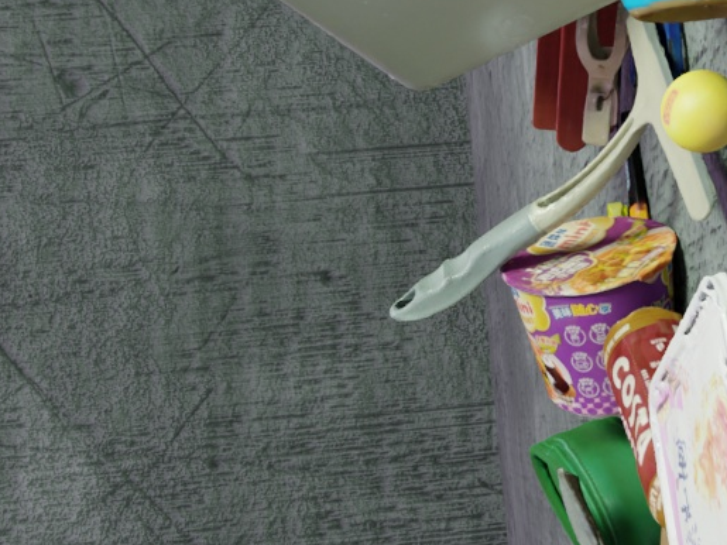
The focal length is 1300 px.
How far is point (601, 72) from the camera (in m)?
0.862
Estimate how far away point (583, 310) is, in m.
0.769
